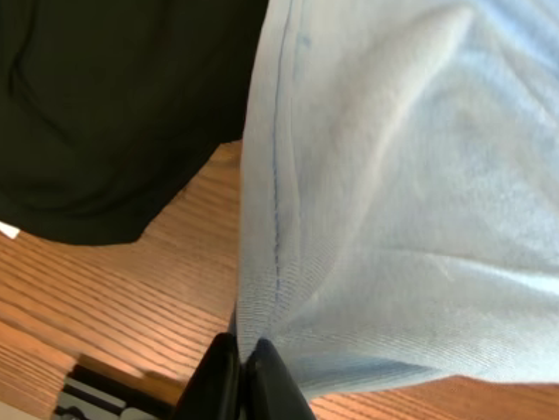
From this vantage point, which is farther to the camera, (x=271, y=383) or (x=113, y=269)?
(x=113, y=269)

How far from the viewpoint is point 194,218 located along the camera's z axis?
0.347 meters

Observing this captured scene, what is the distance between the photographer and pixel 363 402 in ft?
1.198

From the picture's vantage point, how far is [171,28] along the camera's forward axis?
0.309 m

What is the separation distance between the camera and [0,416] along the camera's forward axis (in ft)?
3.973

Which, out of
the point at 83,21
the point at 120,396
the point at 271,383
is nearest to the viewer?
the point at 271,383

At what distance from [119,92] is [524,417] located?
15.30 inches

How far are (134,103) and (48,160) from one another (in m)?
0.078

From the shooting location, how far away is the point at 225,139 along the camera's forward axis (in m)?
0.330

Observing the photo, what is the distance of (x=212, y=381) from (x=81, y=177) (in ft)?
0.972

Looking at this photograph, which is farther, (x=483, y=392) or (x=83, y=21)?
(x=483, y=392)

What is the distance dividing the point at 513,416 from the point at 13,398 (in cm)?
39.8

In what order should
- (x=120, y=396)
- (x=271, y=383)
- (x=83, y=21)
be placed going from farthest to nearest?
(x=120, y=396) > (x=83, y=21) > (x=271, y=383)

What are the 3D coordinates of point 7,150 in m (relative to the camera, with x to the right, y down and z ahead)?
(-0.203, -0.044, 0.325)

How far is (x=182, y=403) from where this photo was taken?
6.6cm

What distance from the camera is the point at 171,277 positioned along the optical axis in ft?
1.158

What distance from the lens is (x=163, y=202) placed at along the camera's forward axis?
34.0 centimetres

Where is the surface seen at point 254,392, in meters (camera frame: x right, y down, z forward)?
(-0.004, 0.028, 0.072)

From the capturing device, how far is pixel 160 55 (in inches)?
12.31

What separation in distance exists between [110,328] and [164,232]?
90 millimetres

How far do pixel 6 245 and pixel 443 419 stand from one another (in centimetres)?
36.9

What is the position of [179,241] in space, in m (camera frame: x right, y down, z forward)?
(-0.077, 0.024, 0.349)

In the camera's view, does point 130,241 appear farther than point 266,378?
Yes
